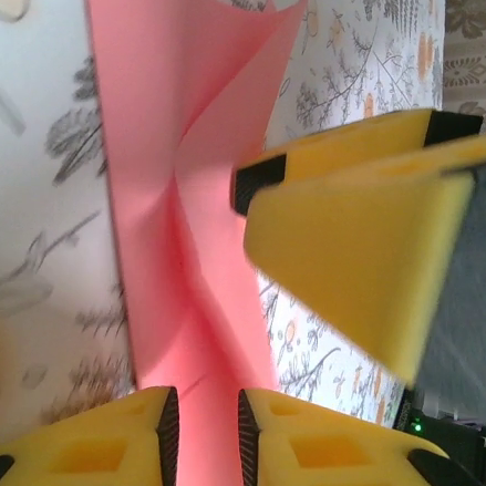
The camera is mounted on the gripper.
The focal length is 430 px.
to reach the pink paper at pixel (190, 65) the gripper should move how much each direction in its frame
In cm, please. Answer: left by 0.5 centimetres, up by 6.6 centimetres, forward by 4.7 centimetres
